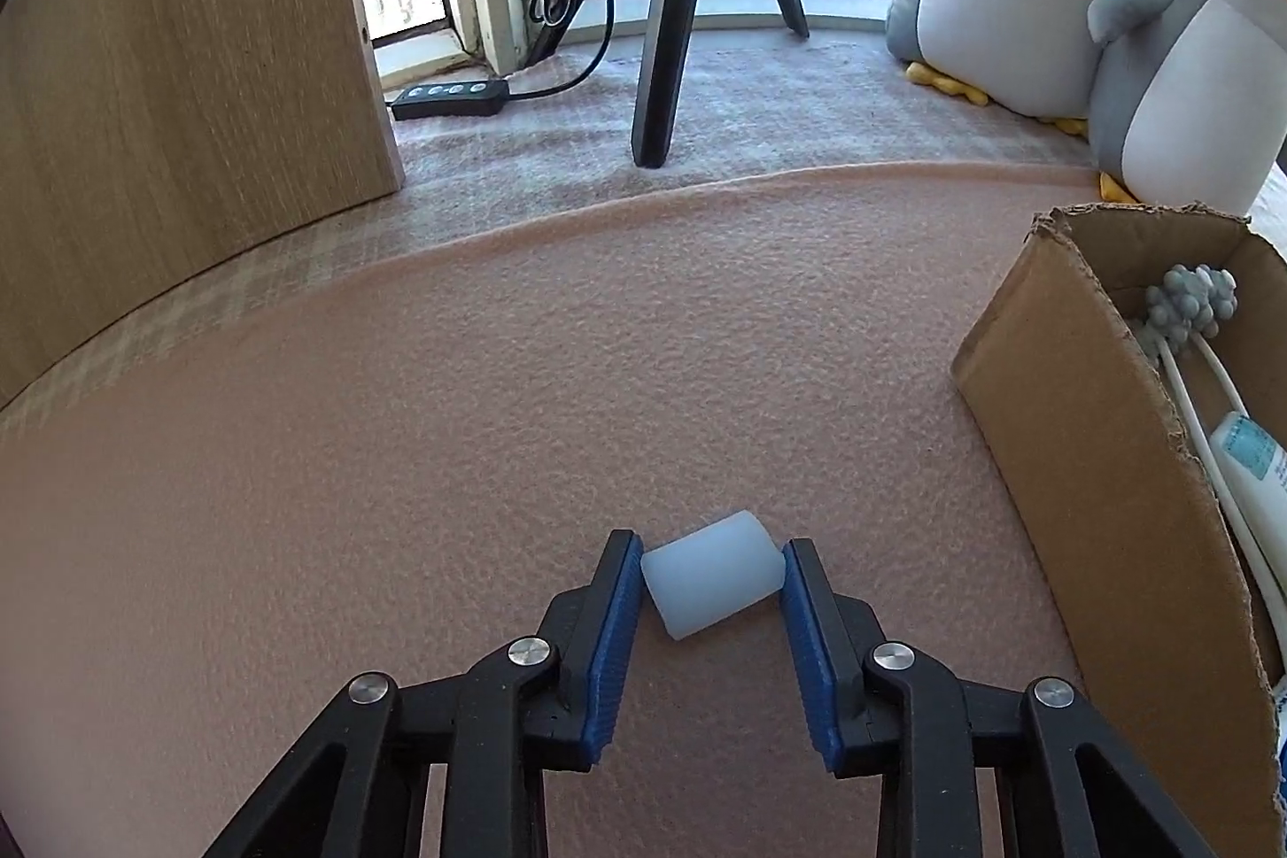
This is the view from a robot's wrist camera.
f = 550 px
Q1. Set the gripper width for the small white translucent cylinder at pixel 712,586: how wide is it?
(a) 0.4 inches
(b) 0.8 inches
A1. (b)

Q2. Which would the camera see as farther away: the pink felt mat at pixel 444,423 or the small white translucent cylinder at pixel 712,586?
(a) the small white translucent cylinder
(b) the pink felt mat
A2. (b)

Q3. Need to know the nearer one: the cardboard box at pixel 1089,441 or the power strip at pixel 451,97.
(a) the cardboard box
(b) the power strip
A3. (a)

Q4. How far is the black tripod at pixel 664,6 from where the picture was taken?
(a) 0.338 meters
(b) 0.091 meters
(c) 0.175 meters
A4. (c)

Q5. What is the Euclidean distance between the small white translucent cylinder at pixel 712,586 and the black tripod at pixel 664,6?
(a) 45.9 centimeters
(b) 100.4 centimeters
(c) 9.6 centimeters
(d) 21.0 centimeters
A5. (d)

